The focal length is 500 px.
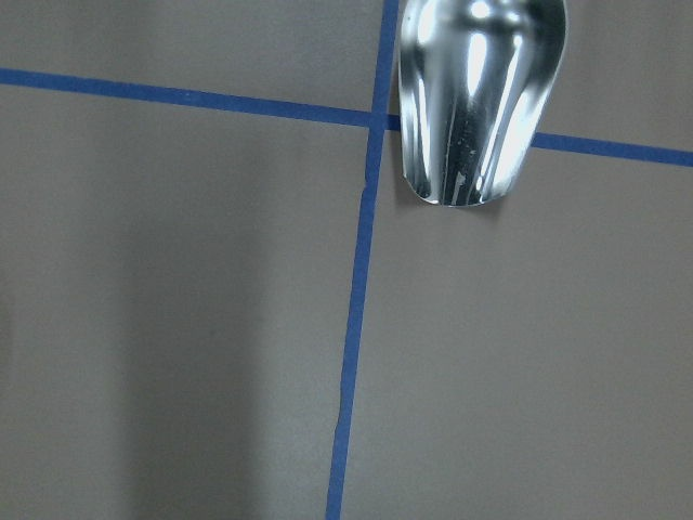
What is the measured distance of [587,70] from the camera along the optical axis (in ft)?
1.074

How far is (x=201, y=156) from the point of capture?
0.322 meters

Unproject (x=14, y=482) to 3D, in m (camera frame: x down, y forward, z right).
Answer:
(0.149, 0.331, -0.222)

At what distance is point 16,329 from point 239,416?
0.155m

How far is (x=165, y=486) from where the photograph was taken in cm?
33.5

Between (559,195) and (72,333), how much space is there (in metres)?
0.333

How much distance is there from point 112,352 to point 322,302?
0.141 meters

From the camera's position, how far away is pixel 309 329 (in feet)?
1.090

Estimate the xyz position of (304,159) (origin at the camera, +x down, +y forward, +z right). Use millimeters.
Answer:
(-64, 325, -28)

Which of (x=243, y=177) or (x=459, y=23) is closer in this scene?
(x=459, y=23)

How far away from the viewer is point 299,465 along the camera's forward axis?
33.8 cm

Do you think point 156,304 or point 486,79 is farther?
point 156,304

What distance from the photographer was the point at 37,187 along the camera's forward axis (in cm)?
32.0

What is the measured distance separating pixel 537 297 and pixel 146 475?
28.8cm

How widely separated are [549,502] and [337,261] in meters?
0.223

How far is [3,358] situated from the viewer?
32.6 cm

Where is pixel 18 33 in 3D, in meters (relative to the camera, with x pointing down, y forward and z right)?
(-0.142, 0.313, -0.207)

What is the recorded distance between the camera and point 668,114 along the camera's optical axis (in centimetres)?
33.1

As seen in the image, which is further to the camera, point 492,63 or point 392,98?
point 392,98

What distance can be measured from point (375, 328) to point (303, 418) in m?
0.077

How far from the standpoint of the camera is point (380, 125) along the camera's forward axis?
1.067 ft
